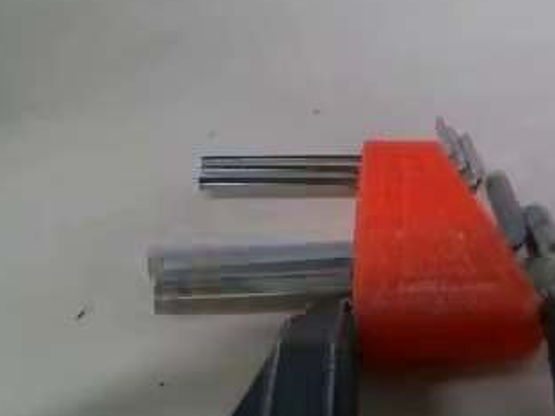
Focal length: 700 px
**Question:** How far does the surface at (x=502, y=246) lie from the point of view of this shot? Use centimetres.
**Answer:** 9.7 cm.

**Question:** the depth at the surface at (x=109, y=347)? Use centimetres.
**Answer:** 10.9 cm.

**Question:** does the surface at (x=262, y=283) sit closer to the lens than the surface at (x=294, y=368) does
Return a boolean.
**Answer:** False

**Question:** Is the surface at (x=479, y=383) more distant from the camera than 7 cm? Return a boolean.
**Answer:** True

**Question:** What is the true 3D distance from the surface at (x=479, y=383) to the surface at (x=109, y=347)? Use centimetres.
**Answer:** 5.6 cm.

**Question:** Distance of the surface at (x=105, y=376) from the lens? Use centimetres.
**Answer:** 10.5 cm.

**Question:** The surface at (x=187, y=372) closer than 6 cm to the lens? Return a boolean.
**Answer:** False

